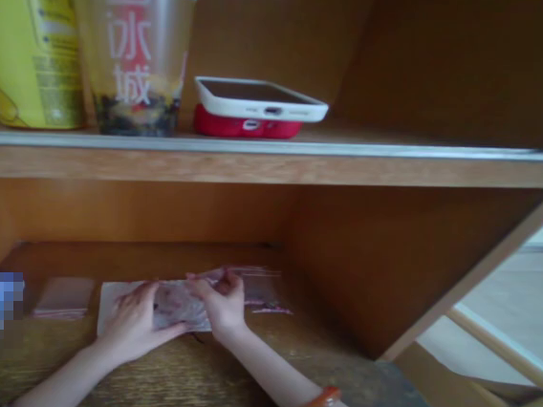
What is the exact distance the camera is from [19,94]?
0.597 feet

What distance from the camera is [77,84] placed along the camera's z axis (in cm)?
20.5

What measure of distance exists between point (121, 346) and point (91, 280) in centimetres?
19.7

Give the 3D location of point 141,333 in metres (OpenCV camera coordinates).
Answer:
(-0.148, 0.206, 0.313)

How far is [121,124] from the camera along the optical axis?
7.71 inches

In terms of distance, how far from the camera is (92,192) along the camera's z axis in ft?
1.730

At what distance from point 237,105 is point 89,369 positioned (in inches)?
14.03

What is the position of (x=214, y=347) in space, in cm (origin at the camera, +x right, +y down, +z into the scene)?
(-7.0, 24.7, 36.3)

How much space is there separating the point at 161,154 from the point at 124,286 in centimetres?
38.2

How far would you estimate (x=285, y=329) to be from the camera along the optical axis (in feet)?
1.452

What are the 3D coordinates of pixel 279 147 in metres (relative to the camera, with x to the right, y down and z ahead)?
(0.002, -0.045, 0.206)

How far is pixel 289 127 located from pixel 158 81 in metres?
0.115

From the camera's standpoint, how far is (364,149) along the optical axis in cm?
22.7

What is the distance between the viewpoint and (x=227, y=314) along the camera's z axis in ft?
1.158

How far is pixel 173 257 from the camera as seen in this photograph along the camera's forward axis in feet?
1.806

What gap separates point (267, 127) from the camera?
0.854ft

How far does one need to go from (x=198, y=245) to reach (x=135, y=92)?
47.0 cm
